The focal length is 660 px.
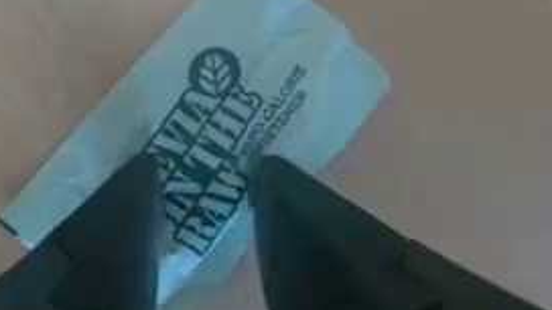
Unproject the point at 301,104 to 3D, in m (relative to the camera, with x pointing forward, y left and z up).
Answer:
(0.110, -0.004, 0.008)

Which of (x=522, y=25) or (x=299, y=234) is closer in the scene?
(x=299, y=234)

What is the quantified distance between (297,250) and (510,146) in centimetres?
4.8

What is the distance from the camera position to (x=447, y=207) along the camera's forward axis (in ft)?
0.39

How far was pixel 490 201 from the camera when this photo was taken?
121 mm

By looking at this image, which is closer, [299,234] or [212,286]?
[299,234]

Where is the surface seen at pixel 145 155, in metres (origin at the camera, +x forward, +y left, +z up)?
(0.101, 0.021, 0.000)

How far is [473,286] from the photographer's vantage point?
0.228ft

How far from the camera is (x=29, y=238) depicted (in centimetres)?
10.3

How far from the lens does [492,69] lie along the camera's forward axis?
0.388 ft

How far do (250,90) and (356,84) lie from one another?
1.8 centimetres

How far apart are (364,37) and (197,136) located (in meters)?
0.03

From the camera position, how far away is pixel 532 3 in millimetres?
118

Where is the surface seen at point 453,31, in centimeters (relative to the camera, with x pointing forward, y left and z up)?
(11.6, -2.9, 2.1)

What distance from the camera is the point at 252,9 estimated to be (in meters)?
0.11

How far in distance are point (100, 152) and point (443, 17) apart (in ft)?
0.20

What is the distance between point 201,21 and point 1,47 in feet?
0.11

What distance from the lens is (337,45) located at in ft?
0.36

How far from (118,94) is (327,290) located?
0.04 meters

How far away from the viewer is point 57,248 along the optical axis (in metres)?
0.07

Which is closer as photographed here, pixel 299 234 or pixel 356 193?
pixel 299 234
